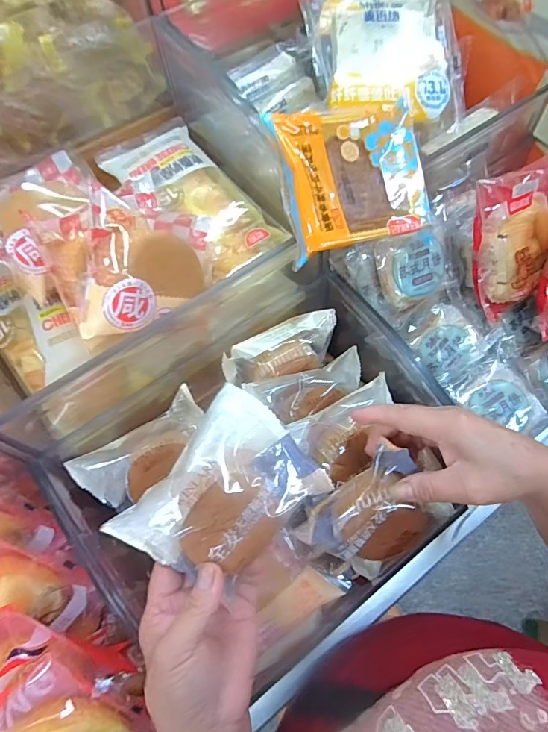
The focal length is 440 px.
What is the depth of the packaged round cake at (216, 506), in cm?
31.1
